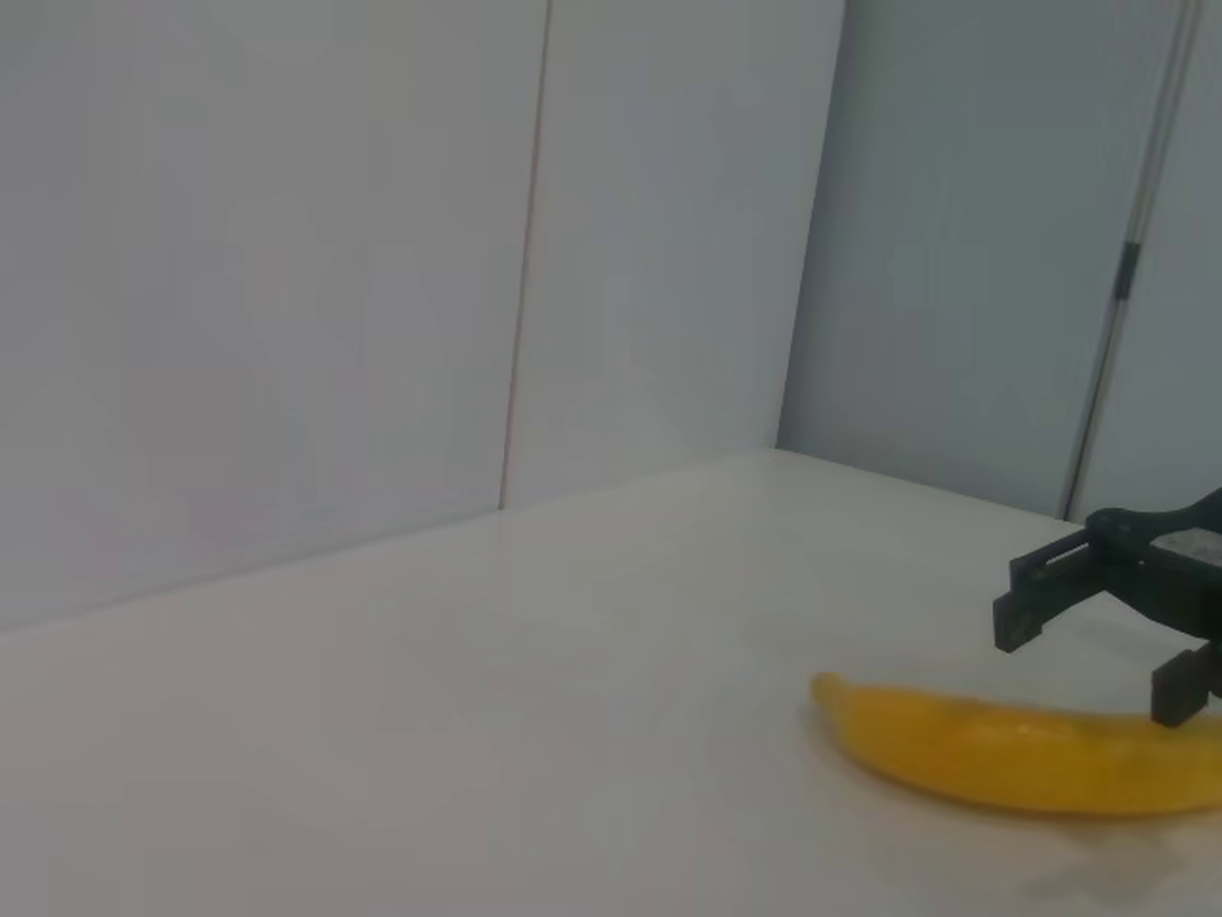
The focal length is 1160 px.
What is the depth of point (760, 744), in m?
0.465
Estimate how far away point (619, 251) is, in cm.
74.5
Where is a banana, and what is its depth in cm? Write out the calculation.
Position in the image: (1028, 759)
Edges: (1009, 807), (1020, 708)
Size in the image = sqrt((1020 - 1009)^2 + (807 - 708)^2) = 100 px
Real size: about 3.7 cm
Depth = focal length * real size / size in the image = 1160 * 3.7 / 100 = 42.9 cm
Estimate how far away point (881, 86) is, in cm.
91.9
